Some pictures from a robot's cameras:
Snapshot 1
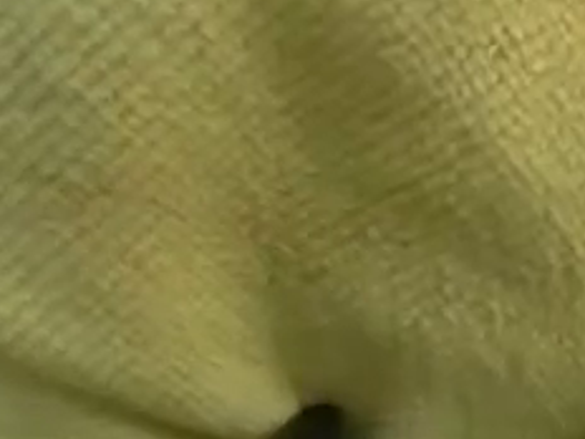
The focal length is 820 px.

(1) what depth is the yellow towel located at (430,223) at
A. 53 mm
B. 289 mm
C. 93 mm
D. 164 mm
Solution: C
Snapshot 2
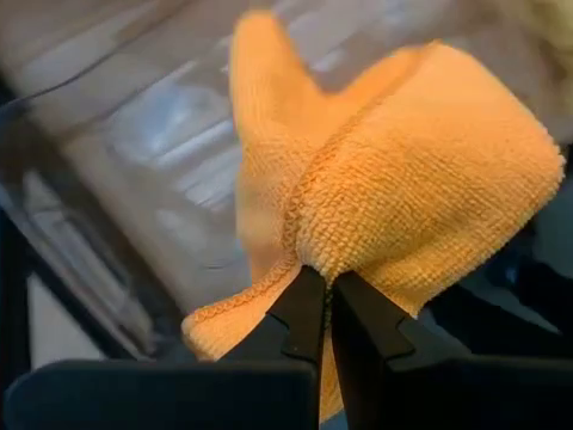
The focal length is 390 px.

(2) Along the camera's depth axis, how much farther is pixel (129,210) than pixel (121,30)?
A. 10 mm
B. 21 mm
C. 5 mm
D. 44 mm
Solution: D
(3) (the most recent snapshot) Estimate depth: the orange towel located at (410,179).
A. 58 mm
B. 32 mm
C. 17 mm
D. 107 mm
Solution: D
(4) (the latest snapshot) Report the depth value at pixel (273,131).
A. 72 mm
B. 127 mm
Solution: B
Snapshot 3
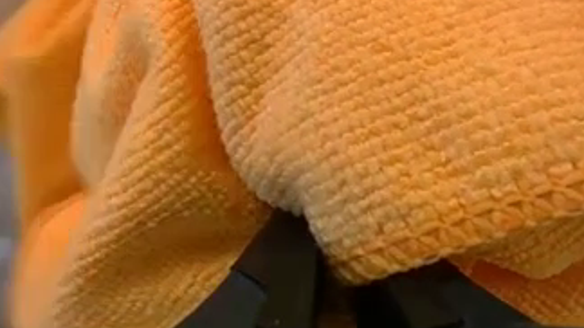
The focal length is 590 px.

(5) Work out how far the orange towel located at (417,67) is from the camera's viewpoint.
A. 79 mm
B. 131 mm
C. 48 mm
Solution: A
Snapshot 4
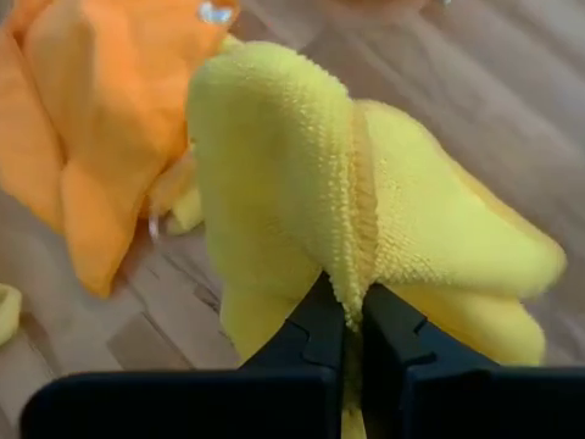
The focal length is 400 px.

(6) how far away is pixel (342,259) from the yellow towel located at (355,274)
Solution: 5 mm.
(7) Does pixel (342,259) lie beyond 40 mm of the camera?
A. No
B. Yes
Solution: B
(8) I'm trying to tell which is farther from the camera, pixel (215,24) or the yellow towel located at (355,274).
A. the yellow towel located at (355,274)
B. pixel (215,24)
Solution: B
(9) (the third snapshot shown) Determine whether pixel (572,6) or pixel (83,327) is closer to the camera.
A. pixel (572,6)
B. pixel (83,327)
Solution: A
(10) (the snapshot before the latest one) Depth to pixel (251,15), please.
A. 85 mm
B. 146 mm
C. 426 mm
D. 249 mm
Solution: A
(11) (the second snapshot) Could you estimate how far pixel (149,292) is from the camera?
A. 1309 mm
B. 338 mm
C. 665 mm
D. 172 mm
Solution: B
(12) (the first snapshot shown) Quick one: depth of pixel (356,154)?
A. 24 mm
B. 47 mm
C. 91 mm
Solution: C
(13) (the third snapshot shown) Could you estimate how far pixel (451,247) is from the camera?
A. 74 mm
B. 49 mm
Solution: A
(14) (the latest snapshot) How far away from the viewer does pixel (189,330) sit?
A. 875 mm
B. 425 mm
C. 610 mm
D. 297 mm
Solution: D
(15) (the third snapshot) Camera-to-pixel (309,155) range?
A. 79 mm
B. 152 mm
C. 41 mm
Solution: A
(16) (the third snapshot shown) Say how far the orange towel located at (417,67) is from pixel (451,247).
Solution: 24 mm.
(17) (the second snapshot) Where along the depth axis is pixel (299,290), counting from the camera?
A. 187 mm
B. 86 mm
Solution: B
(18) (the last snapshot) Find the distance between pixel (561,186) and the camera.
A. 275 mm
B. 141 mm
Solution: A
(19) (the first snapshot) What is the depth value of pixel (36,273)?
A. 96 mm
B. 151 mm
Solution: A
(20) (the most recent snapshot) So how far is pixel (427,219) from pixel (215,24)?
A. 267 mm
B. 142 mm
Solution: A
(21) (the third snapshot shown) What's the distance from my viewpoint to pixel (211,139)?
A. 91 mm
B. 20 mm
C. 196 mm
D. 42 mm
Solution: A
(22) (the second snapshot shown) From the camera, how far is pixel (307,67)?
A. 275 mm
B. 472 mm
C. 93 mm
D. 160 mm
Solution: A
